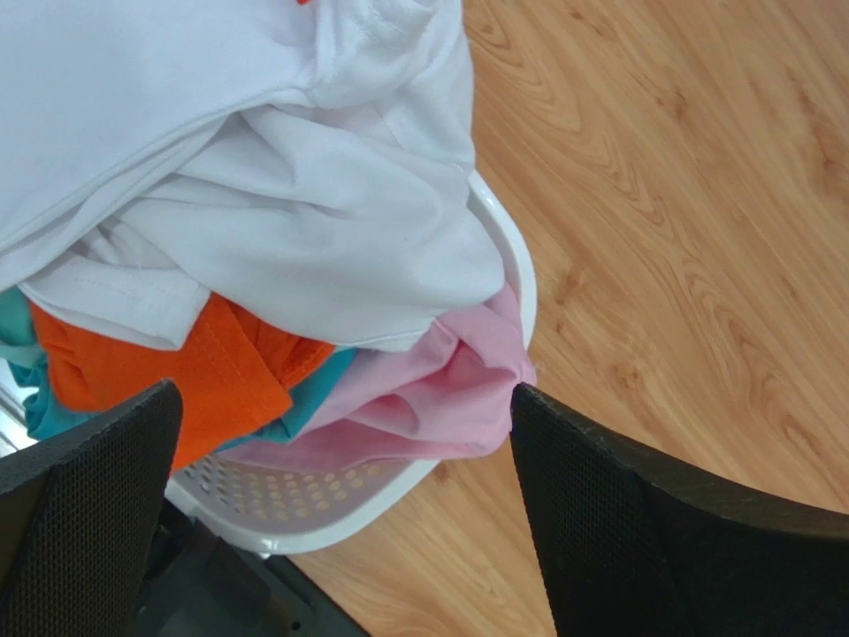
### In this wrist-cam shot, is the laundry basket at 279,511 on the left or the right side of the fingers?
left

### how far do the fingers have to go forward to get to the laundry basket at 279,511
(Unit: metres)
0.045

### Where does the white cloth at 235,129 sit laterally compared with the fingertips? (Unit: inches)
1.5 to the left

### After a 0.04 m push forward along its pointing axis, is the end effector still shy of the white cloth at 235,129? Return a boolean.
true

